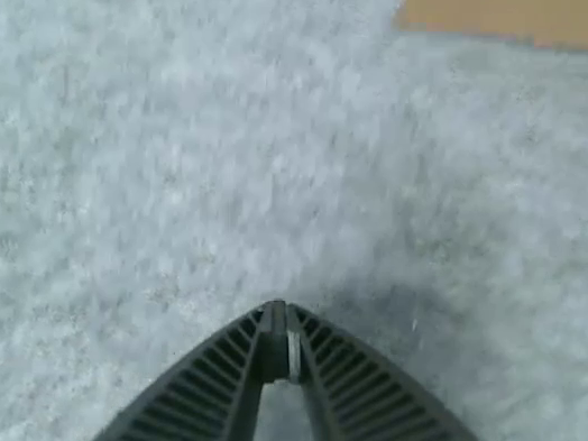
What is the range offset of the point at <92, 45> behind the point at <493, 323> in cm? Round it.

4

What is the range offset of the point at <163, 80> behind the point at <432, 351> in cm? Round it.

4

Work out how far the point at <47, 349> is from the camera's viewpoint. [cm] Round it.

16

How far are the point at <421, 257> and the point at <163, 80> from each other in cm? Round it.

13

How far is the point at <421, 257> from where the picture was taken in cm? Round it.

18

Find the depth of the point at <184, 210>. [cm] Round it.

19

